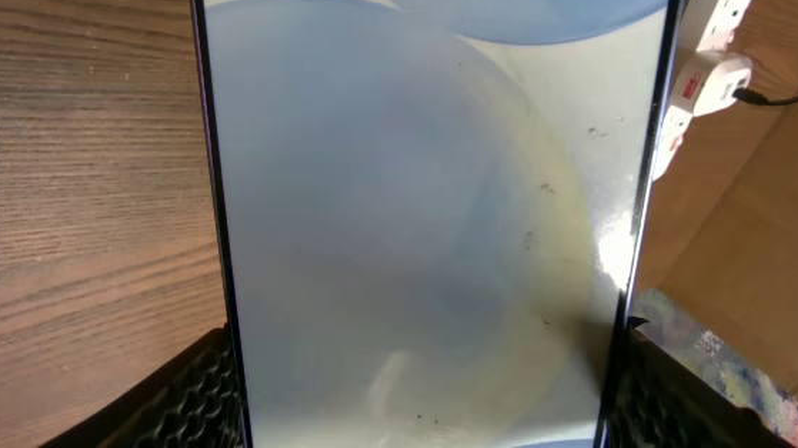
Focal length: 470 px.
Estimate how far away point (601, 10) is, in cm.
7.0
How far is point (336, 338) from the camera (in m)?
0.086
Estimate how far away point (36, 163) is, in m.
0.200
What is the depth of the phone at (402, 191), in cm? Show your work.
Real size ≈ 7.3 cm
Edge pixels: (213, 191), (647, 191)
Apparent size = 647 - 213 = 434 px
Depth = focal length × real size / apparent size = 470 × 7.3 / 434 = 7.9 cm
